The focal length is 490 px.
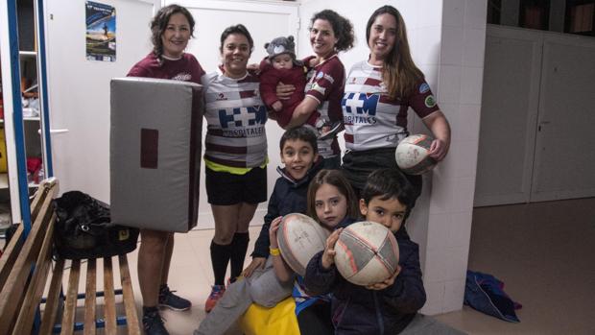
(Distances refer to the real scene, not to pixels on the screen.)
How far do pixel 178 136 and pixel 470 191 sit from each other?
1.65 metres

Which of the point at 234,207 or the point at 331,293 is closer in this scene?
the point at 331,293

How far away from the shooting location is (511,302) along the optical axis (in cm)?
279

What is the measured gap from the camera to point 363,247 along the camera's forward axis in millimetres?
1553

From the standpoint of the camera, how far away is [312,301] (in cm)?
201

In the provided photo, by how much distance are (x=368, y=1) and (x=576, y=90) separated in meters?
3.67

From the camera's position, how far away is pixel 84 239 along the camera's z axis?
2.38 metres

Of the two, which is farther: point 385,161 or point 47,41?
point 47,41

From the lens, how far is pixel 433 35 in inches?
100

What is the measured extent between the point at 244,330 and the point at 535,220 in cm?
384

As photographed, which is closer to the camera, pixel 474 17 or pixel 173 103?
pixel 173 103

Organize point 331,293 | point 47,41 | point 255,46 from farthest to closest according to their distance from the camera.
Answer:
point 255,46
point 47,41
point 331,293

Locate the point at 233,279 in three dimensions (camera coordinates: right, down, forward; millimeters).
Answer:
(-351, 617, 2686)

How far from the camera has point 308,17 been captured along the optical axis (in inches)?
168

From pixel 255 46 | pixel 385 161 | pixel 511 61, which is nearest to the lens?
pixel 385 161

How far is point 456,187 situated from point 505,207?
3.21 metres

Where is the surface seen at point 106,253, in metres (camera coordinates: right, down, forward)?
(-0.96, 0.43, 2.44)

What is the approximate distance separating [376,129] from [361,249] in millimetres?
916

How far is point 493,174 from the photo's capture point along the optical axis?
5.52 m

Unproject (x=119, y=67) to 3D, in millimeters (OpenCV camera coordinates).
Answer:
(-1377, -772, 3781)

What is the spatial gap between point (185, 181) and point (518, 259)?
2.82 metres

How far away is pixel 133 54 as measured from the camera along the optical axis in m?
3.84

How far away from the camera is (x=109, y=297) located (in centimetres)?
214
